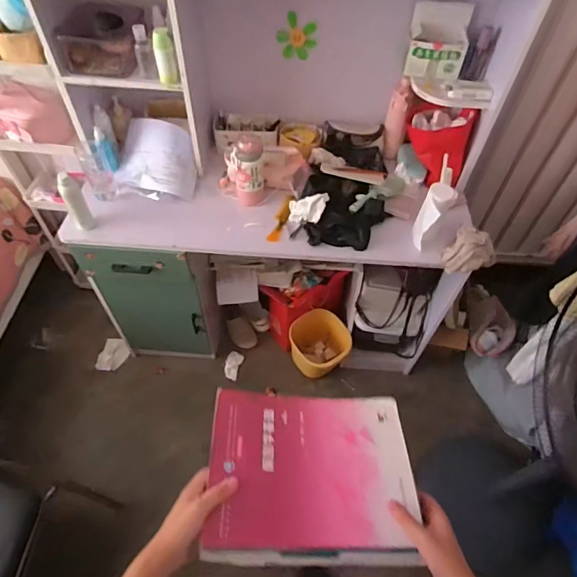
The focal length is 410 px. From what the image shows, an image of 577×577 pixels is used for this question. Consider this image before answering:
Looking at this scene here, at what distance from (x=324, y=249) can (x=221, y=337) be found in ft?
2.511

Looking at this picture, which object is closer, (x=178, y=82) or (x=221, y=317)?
(x=178, y=82)

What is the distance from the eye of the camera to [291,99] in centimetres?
129.4

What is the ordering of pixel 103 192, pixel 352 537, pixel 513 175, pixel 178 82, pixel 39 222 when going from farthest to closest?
pixel 39 222 → pixel 513 175 → pixel 103 192 → pixel 178 82 → pixel 352 537

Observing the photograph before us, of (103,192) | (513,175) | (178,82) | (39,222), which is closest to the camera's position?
(178,82)

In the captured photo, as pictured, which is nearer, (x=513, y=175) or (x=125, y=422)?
(x=513, y=175)

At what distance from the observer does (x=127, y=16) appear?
109.4 centimetres

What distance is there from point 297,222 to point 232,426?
70.1 centimetres

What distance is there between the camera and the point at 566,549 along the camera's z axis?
118.1cm

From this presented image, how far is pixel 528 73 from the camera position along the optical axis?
1134 mm

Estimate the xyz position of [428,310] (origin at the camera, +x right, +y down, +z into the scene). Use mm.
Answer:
(479, 76, 1400)

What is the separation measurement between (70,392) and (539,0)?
1931mm

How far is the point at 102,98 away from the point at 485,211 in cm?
133.9

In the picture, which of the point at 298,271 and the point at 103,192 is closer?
the point at 103,192

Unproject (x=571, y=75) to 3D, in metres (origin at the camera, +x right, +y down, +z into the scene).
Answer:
(0.776, -0.585, 1.140)

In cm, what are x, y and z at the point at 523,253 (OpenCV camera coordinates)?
(93.2, -13.7, 163.1)

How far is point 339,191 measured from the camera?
3.917 feet

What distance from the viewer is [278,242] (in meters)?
1.152

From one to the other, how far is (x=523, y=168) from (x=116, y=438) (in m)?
1.809

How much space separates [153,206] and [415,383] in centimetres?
114.8

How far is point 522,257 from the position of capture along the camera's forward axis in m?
1.638

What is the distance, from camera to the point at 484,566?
1.366 meters

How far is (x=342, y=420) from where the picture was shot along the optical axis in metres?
0.614
